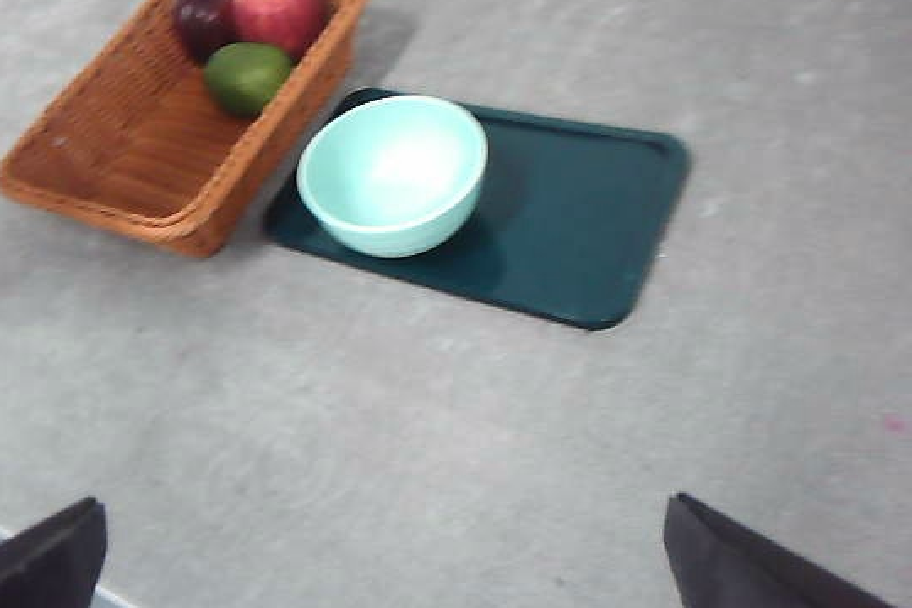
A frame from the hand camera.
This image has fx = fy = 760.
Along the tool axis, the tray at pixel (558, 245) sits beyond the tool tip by 37.3 centimetres.
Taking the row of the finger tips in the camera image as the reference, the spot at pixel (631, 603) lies below it.
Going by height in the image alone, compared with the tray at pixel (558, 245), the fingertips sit lower.
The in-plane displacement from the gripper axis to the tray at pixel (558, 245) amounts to 11.1 centimetres right and 5.0 centimetres down.
